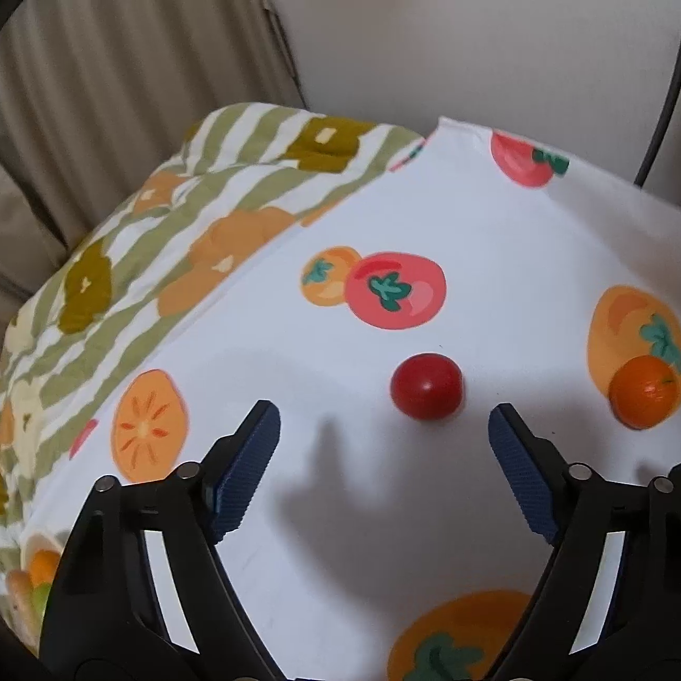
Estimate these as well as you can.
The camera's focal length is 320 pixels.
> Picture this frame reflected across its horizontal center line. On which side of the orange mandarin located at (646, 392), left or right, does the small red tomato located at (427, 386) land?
left
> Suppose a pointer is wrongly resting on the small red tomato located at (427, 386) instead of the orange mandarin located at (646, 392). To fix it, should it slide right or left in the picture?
right
